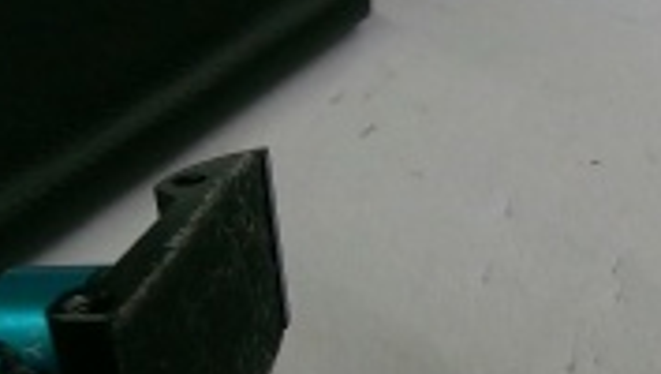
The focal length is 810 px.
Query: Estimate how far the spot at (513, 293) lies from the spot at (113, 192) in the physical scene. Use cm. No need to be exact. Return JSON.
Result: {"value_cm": 9}
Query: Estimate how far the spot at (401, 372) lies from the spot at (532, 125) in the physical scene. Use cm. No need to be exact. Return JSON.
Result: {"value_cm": 7}
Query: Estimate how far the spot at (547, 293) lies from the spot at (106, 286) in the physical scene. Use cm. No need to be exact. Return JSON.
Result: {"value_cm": 11}
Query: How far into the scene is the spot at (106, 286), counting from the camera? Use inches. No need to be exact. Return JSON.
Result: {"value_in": 3}
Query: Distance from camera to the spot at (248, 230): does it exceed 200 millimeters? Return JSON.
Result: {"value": false}
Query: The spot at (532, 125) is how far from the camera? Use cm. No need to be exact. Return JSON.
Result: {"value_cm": 20}
